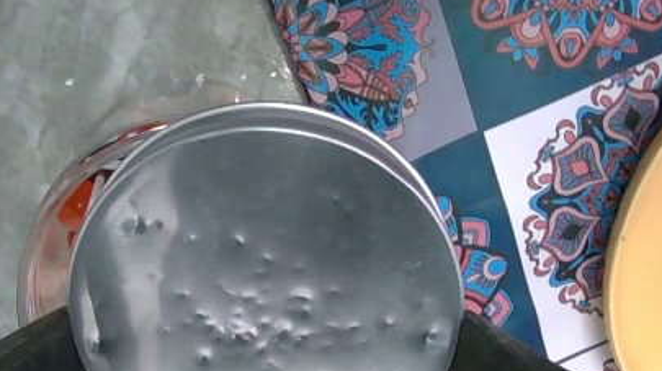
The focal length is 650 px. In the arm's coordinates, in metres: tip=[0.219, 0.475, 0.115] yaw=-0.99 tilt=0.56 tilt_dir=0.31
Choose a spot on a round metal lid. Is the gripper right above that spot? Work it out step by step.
Round metal lid: at (265, 301)
Spot straight below the gripper: (264, 324)
Gap right in the image: about -0.001 m
Gap up in the image: about 0.011 m
Image right, in the arm's axes = (cos(yaw), sin(yaw)) = (cos(-0.99), sin(-0.99)) = (0.549, -0.836)
Image up, in the arm's axes = (-sin(yaw), cos(yaw)) = (0.836, 0.549)
Move = gap right * image right + gap up * image up = -0.001 * (0.549, -0.836) + 0.011 * (0.836, 0.549) = (0.009, 0.007) m
New position = tip + move = (0.219, 0.475) + (0.009, 0.007) = (0.228, 0.482) m
Distance to move = sqrt(0.009^2 + 0.007^2) = 0.011 m
Lined up (within 0.02 m)? 0.011 < 0.02, so yes
